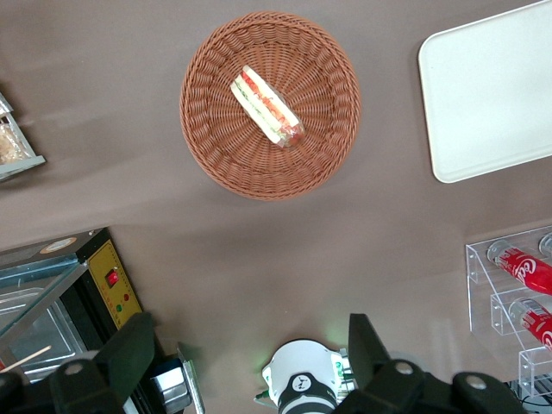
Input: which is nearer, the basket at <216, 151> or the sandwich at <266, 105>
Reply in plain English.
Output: The nearer one is the sandwich.
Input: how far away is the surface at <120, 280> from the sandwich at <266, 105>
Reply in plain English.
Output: It comes to 17.3 inches.
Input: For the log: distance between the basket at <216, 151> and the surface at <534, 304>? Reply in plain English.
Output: I get 25.9 inches.
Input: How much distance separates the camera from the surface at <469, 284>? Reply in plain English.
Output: About 28.6 inches.
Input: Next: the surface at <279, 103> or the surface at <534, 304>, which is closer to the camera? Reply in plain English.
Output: The surface at <279, 103>, by the look of it.
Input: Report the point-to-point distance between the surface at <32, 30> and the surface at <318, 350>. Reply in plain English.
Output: About 31.3 inches apart.
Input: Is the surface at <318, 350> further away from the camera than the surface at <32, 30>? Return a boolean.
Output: true
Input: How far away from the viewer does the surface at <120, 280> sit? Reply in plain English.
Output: 25.6 inches or so.
